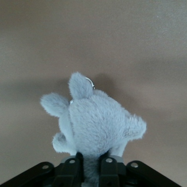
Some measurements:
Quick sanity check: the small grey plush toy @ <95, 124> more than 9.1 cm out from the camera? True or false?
true
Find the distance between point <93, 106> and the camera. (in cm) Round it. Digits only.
12
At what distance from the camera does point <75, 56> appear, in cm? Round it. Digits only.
19
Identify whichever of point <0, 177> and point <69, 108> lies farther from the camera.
point <0, 177>
